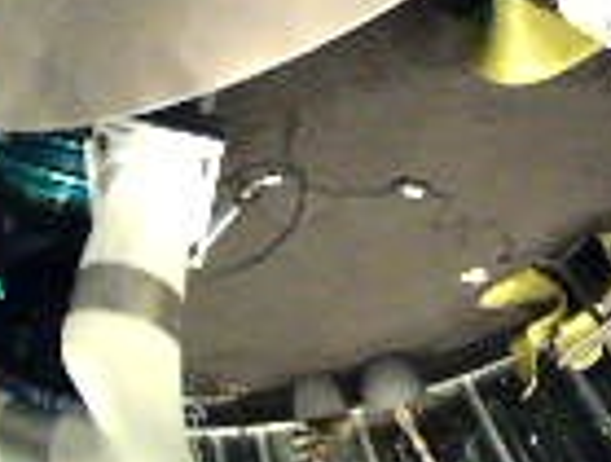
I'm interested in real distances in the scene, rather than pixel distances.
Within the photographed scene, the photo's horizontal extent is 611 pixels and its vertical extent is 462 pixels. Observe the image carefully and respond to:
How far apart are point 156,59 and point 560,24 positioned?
707 millimetres

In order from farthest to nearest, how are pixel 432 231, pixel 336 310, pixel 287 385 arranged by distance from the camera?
pixel 287 385 > pixel 336 310 > pixel 432 231

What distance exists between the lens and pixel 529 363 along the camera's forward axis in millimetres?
1805

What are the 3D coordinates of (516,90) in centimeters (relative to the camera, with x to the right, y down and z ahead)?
(80.9, -53.0, 102.3)

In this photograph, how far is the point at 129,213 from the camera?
0.300m

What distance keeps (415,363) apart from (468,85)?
277.4 centimetres

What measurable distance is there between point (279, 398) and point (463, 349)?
1.834m

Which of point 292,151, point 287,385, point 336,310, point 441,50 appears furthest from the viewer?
point 287,385

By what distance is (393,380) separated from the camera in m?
2.545

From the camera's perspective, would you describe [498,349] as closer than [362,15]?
No

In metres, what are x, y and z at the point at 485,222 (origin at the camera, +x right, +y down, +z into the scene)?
(0.954, -0.009, 1.623)

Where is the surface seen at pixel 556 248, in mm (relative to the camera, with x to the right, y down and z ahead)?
(1798, 238, 2015)

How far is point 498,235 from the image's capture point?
173.7cm

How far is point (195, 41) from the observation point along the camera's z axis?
0.658 ft

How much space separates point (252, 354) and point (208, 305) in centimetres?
68.6

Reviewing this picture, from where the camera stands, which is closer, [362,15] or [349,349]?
[362,15]

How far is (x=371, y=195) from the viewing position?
1.374 metres

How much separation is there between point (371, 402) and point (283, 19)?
277.6 centimetres

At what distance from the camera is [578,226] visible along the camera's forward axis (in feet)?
6.132

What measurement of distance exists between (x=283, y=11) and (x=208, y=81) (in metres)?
0.072

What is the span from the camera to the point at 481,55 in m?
0.592

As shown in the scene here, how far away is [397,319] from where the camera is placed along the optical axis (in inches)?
89.74

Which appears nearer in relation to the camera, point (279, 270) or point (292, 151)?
point (292, 151)
